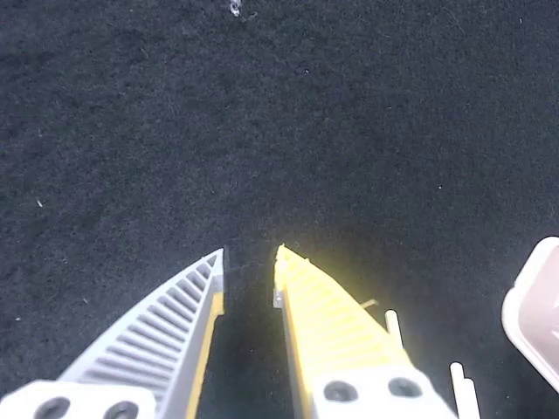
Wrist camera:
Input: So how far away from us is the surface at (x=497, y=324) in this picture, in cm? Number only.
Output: 21.7
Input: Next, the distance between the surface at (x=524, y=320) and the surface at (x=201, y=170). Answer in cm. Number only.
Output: 19.2
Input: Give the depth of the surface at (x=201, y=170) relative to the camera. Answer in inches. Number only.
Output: 6.9
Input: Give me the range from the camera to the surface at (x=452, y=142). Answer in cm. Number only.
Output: 22.5
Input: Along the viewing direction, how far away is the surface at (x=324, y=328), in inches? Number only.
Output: 3.8
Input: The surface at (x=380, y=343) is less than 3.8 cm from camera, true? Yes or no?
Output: no
